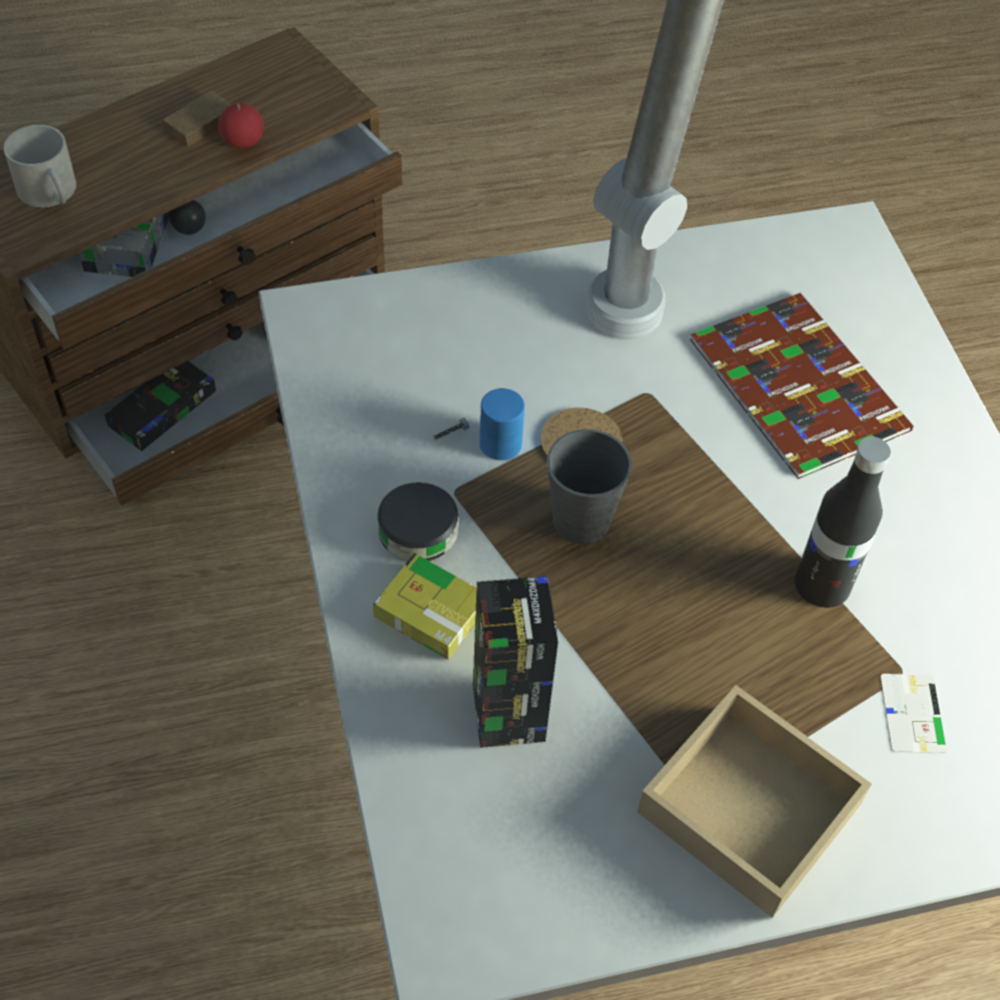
Camera-to-book @ <800, 384> range? The estimated depth of the book @ <800, 384> from the camera is 5.7ft.
Is the point at <617, 287> more in the foreground than the card @ <913, 713>? No.
How far does the book @ <800, 384> sit from the point at <921, 387>? Measured point to point, the point at <921, 387> and the book @ <800, 384> are 0.5ft apart.
How far is the can @ <418, 521> from me, looking through this camera? The depth of the can @ <418, 521> is 5.2ft.
Distance, the card @ <913, 713> to the can @ <418, 521>? The segment joining the card @ <913, 713> and the can @ <418, 521> has a length of 1.8ft.
Is the tray @ <753, 799> in excess of 3ft from the lens? Yes.
